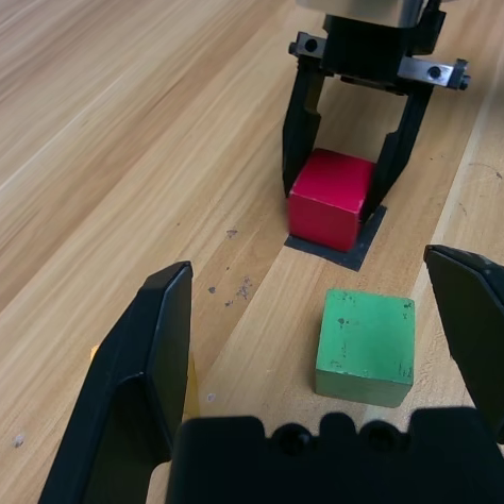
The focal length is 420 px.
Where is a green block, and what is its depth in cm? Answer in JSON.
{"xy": [367, 346], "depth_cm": 18.3}
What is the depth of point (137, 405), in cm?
7.9
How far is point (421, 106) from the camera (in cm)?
20.7
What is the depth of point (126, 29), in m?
0.438
